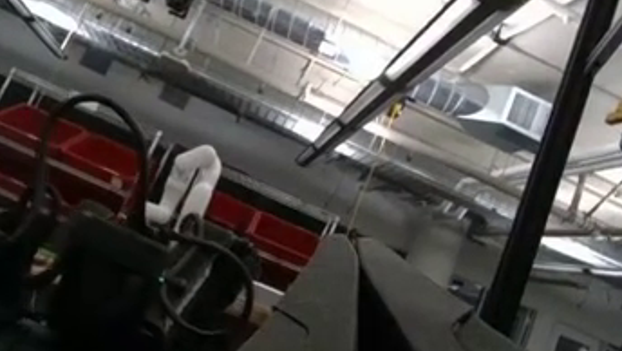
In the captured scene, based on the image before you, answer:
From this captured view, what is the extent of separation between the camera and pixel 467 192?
4.878 metres

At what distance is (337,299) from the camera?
0.079 metres

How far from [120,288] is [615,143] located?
386.6 centimetres

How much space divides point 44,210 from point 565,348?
5.076 meters

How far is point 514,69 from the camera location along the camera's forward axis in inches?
149.28

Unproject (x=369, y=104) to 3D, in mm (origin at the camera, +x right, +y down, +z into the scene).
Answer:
(353, -433, 3546)

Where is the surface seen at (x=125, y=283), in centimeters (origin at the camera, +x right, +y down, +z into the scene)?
(-11.2, 6.5, 35.1)

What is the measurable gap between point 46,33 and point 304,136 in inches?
90.37

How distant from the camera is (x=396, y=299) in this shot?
0.262 feet

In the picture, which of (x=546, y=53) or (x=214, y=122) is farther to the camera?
(x=214, y=122)

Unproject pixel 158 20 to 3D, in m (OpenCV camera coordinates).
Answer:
(-1.200, -1.214, 4.552)

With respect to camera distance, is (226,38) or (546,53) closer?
(546,53)

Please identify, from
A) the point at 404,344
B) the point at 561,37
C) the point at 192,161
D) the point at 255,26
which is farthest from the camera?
the point at 255,26

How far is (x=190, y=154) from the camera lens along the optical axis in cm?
272.4

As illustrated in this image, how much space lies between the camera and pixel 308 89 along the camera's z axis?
4.666 meters

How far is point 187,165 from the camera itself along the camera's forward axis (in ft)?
8.920

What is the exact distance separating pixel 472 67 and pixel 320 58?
39.99 inches

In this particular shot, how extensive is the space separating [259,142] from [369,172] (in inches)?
38.27

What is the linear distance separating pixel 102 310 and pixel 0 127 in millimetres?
3933

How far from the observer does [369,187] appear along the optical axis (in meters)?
5.032

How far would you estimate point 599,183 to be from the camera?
448.1 cm

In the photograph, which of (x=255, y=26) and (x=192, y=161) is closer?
(x=192, y=161)

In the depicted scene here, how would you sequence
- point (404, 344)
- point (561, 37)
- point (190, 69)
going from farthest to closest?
point (190, 69)
point (561, 37)
point (404, 344)
